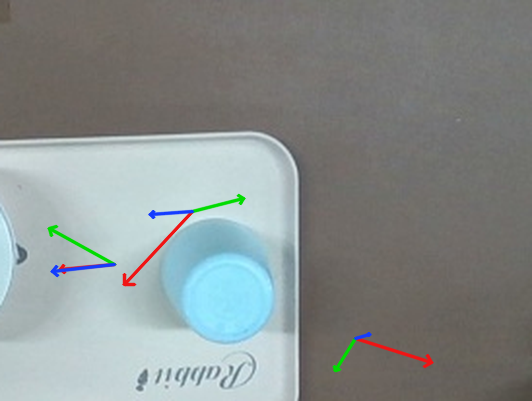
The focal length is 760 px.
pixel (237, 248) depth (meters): 0.461
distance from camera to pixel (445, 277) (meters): 0.558
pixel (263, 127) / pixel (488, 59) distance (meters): 0.161
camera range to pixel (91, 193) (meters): 0.506
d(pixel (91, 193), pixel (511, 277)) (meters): 0.306
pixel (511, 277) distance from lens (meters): 0.566
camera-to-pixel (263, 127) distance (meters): 0.522
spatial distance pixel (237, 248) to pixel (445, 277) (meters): 0.176
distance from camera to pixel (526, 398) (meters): 0.580
